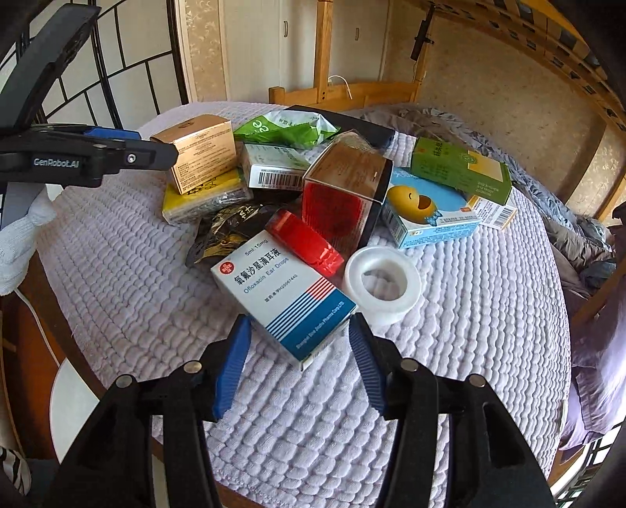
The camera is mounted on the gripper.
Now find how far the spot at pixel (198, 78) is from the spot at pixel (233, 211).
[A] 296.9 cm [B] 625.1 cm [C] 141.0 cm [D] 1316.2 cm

C

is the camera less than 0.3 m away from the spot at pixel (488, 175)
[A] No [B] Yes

B

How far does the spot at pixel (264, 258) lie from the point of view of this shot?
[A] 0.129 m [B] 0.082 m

A

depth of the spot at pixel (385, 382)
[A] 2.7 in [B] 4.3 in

A

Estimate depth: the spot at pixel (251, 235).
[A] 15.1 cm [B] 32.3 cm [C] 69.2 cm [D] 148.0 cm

A

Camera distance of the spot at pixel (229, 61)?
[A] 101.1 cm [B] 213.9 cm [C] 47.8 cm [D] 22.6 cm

A

